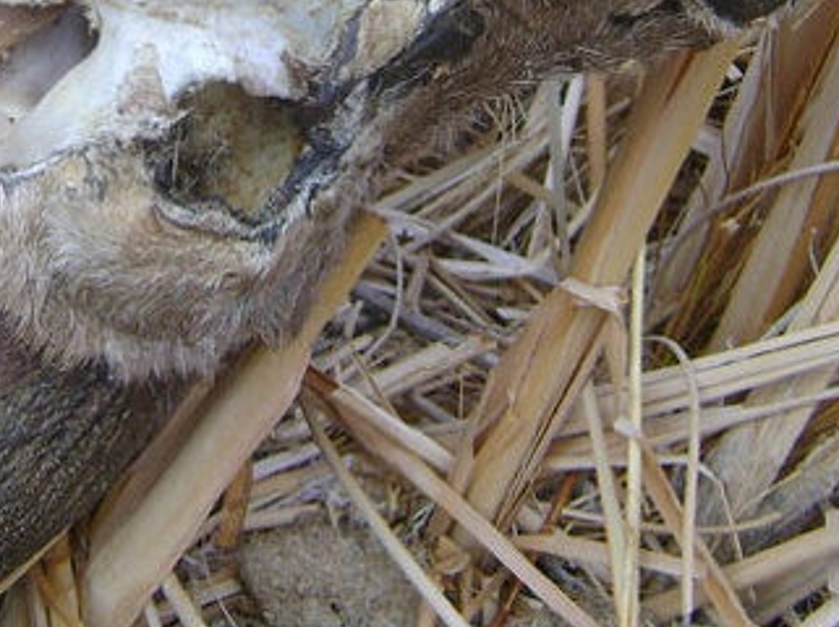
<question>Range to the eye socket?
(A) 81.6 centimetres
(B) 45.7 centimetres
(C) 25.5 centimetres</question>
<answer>(B)</answer>
